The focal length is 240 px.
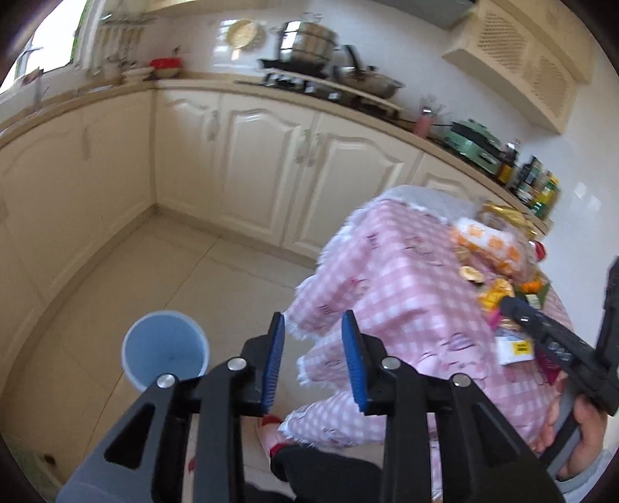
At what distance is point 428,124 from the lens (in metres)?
1.00

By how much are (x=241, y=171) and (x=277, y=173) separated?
16.6 centimetres

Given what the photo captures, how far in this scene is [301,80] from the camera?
84.1 cm

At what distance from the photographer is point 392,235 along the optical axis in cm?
28.1

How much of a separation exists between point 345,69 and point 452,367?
1.06m

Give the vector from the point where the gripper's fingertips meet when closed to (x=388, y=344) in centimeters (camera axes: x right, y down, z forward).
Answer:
(8.9, 6.5, 12.4)

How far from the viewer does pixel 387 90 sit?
823 millimetres

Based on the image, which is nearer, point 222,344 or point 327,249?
point 327,249

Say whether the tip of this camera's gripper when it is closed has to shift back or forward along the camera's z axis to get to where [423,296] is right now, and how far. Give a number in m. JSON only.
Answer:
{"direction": "forward", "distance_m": 0.084}

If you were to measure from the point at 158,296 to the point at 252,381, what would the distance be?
101.0cm

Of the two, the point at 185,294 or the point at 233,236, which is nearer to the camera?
the point at 185,294

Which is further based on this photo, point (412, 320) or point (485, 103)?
point (485, 103)

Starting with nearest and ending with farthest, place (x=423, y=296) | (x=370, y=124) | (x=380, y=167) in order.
(x=423, y=296) < (x=370, y=124) < (x=380, y=167)

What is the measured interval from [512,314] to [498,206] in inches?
12.92

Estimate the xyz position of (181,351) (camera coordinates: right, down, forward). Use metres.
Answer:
(-0.436, 0.308, 0.672)

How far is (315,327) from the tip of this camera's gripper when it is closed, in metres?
0.32

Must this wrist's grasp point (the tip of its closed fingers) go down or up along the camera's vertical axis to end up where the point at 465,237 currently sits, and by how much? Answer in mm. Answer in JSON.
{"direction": "up", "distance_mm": 66}

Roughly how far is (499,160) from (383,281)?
1055 mm

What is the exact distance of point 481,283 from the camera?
26.4 cm

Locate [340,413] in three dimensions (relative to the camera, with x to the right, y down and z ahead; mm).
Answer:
(40, 217, 283)

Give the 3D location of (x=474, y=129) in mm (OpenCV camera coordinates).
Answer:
(726, -578, 763)

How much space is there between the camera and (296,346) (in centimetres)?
88.7

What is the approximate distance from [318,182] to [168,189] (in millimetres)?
813

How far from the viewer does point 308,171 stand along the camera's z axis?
90.8cm

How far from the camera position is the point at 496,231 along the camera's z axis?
27.7cm

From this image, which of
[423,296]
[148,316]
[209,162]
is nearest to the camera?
[423,296]

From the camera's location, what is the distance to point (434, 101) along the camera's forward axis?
101.6cm
